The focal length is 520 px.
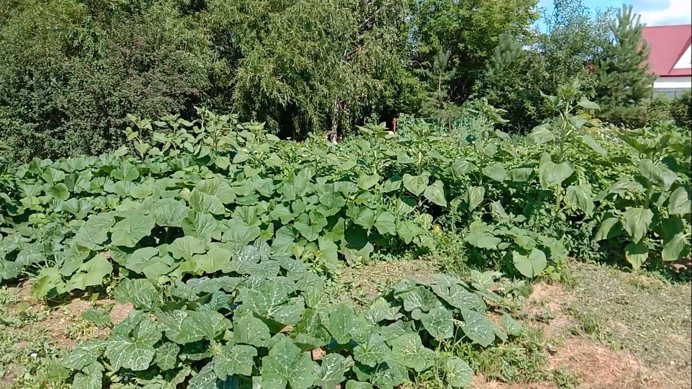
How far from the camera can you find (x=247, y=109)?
36.3 feet

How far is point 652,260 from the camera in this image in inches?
103

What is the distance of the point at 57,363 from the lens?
94.3 inches

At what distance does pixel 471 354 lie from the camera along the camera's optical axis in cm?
248

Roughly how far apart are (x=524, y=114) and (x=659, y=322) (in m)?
6.66

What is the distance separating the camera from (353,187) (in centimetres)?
360

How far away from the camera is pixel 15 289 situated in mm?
3418

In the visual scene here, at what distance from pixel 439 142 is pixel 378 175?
1.28 meters

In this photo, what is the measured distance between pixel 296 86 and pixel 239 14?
1982 mm

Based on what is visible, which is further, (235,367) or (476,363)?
(476,363)

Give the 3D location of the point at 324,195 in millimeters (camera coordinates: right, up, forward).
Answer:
(-139, -8, 3465)

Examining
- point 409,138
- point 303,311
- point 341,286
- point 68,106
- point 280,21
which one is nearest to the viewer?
point 303,311

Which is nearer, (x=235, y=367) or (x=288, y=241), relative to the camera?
(x=235, y=367)

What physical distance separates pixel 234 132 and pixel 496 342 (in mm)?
3420

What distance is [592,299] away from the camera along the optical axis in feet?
9.01

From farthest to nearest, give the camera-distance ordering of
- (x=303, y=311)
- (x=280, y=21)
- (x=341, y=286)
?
(x=280, y=21), (x=341, y=286), (x=303, y=311)

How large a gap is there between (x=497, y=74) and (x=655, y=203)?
12803 mm

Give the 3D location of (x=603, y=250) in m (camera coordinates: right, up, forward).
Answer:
(1.60, -0.35, 3.24)

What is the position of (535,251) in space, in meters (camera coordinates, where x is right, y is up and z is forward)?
(1.11, -0.33, 3.06)

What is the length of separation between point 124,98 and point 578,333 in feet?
23.6

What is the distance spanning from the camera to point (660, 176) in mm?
2367

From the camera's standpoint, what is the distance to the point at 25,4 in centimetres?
1000

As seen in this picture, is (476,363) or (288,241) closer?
(476,363)
